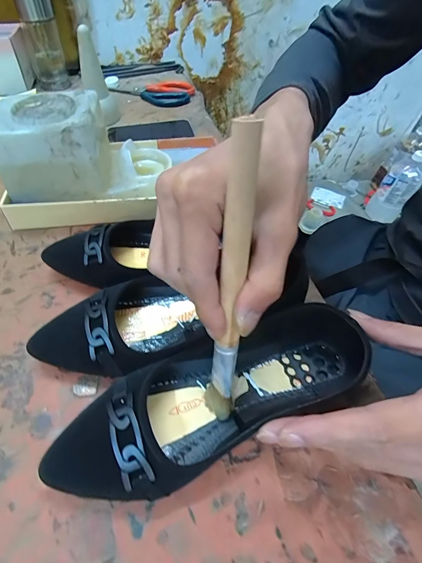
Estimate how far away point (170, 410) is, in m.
0.19
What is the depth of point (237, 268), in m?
0.17
